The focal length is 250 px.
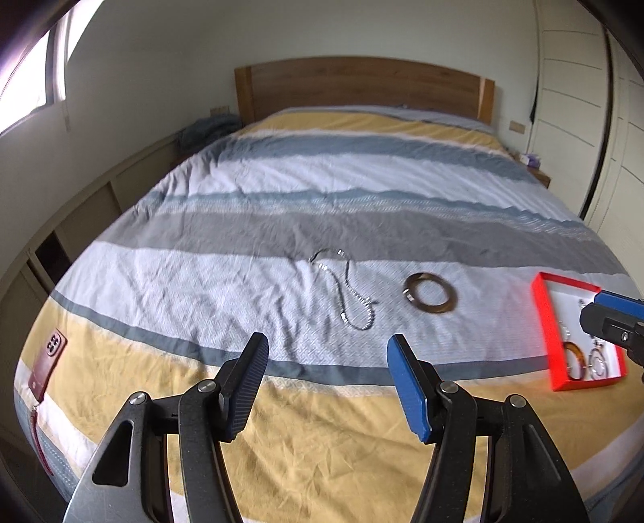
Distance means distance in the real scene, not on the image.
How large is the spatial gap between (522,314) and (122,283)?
0.695 meters

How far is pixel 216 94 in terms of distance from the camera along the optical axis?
1366 millimetres

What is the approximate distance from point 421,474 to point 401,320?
0.635 ft

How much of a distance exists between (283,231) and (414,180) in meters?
0.417

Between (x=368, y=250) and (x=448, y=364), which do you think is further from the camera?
(x=368, y=250)

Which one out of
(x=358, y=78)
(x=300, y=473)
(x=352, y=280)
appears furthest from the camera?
(x=358, y=78)

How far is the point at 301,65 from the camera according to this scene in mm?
1212

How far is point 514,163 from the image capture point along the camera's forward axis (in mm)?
935

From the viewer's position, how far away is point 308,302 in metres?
0.335

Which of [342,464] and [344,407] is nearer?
[342,464]

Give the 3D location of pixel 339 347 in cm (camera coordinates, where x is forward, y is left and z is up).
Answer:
(28.4, -1.4, -8.6)

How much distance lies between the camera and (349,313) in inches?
12.62

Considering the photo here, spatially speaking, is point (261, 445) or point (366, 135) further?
point (366, 135)

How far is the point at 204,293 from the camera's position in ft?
1.137

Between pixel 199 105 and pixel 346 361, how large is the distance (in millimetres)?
2089

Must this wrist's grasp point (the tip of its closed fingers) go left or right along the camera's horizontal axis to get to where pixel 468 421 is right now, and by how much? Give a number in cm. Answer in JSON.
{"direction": "right", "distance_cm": 4.3}

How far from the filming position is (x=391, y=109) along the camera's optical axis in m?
1.202

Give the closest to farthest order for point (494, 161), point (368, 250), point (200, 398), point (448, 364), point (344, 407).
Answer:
point (200, 398), point (344, 407), point (448, 364), point (368, 250), point (494, 161)

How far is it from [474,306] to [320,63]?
5.599 ft

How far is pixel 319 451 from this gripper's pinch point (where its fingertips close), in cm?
15.0

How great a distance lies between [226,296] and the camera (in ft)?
1.129

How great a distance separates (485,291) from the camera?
33.8cm

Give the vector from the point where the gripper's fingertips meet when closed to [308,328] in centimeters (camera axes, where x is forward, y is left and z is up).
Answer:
(17.3, 2.4, -3.3)

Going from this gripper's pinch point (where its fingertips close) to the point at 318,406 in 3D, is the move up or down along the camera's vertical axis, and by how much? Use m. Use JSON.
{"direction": "down", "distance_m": 0.104}

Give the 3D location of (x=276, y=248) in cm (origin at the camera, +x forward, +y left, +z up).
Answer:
(42.8, 9.0, 4.5)

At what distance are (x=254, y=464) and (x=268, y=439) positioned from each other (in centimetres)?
3.2

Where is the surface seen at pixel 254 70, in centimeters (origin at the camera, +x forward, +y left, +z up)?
(123.0, 51.1, 141.4)
